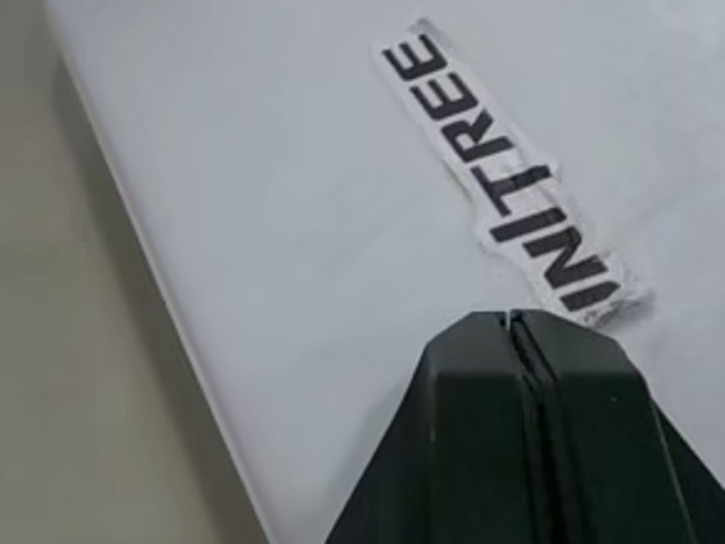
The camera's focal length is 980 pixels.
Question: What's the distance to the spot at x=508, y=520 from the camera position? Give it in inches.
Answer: 2.4

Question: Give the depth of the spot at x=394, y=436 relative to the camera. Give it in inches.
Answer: 3.0

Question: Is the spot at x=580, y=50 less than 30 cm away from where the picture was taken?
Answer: yes

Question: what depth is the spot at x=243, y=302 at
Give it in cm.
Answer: 12.2

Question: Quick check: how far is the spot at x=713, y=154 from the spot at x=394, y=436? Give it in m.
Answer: 0.055

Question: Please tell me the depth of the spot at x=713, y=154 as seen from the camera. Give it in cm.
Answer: 10.8

